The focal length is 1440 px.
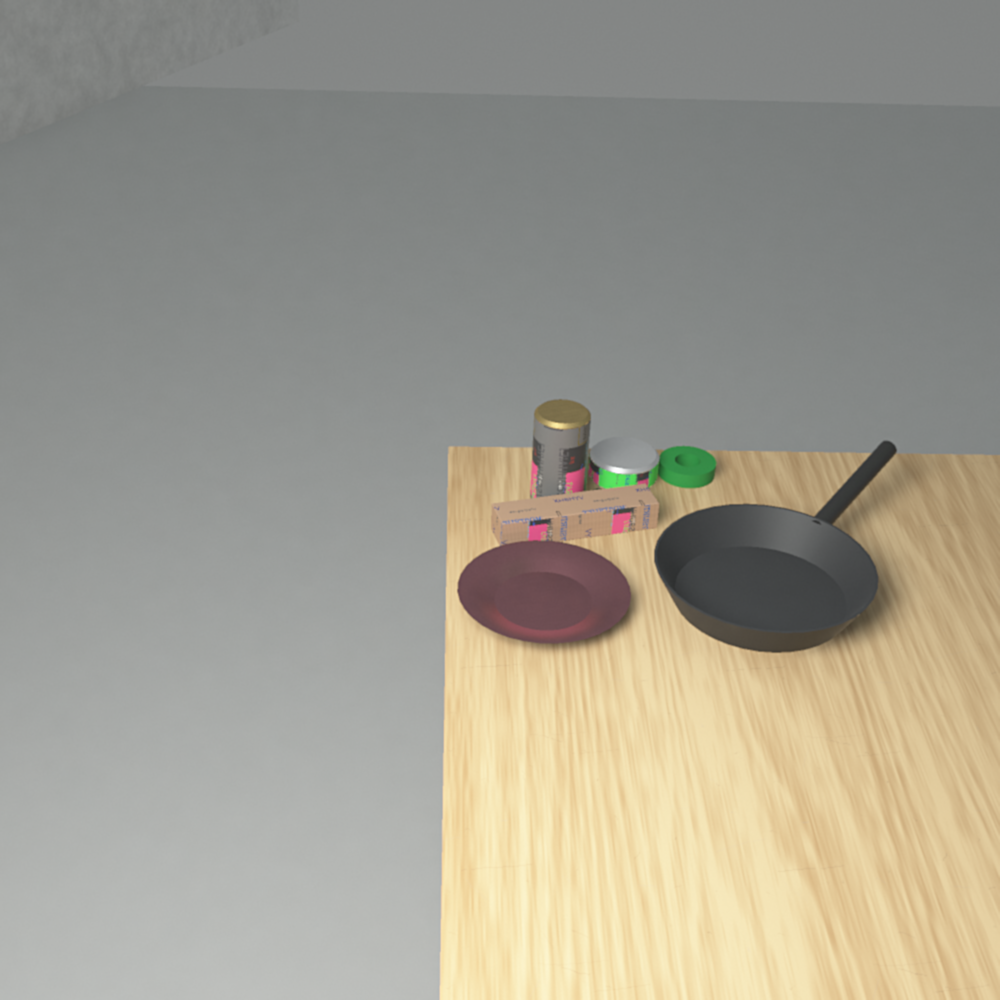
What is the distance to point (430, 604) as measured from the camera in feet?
9.693

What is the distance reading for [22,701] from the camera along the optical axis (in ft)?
8.745

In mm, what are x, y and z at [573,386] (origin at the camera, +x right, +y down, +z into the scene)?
(192, -296, 3767)

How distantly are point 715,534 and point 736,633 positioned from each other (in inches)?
7.74

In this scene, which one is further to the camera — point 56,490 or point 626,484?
point 56,490

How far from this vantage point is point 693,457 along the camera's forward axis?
1798 mm

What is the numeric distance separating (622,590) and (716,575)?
4.76 inches

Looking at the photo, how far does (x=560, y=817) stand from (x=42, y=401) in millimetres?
2665

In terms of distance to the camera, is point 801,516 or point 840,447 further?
point 840,447

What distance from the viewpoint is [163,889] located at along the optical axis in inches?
90.52

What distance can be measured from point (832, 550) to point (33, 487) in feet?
7.197

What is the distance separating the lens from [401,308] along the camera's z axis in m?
4.131

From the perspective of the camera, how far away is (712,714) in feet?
4.643

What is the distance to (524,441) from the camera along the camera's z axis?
3.521 meters

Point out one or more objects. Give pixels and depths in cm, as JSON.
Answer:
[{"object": "can", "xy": [560, 448], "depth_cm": 165.7}, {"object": "plate", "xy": [544, 591], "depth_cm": 157.1}]

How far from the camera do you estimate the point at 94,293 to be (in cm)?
415.1

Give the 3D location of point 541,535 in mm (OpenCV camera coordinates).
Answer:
(47, 40, 1646)

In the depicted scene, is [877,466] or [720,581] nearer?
[720,581]
